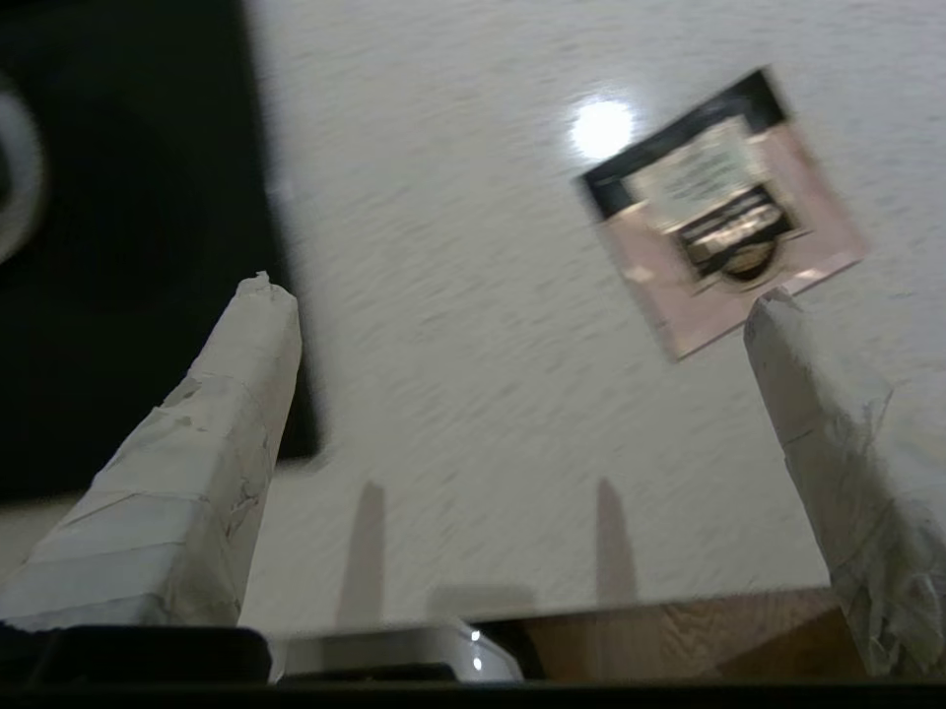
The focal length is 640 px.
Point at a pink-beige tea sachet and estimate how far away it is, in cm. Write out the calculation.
Pixel: (719, 211)
Edges: (621, 274), (816, 159)
Span in pixels = sqrt((816 - 621)**2 + (274 - 159)**2) = 226 px
True span ~ 9.4 cm
Depth = focal length * true span / span in pixels = 640 * 9.4 / 226 = 26.6 cm
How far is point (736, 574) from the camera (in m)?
0.270
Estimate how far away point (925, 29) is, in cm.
26.1
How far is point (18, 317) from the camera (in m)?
0.297
